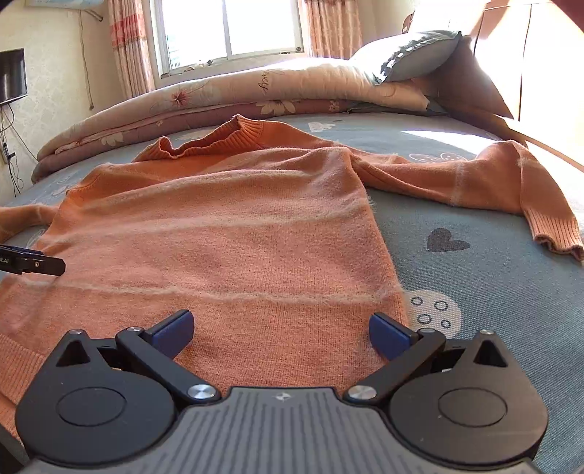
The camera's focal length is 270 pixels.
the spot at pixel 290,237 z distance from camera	22.3cm.
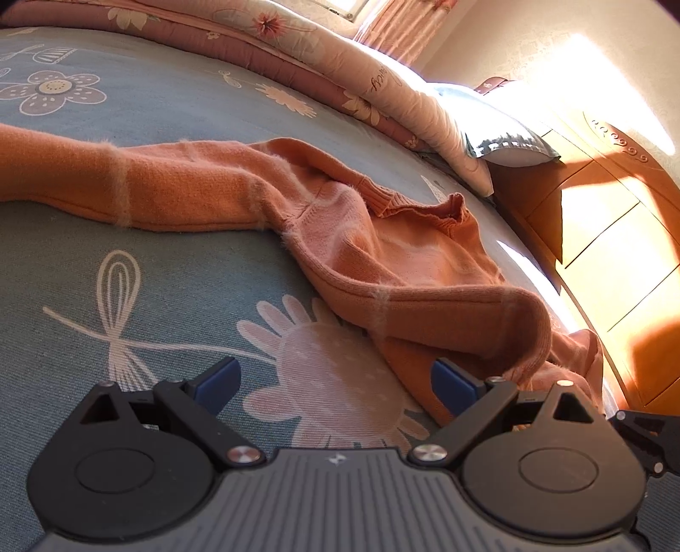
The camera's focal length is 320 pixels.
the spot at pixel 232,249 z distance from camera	22.6cm.
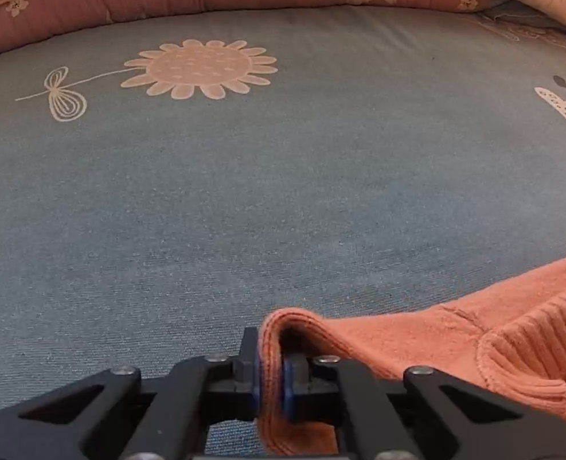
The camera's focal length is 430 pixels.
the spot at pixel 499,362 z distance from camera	14.9cm.
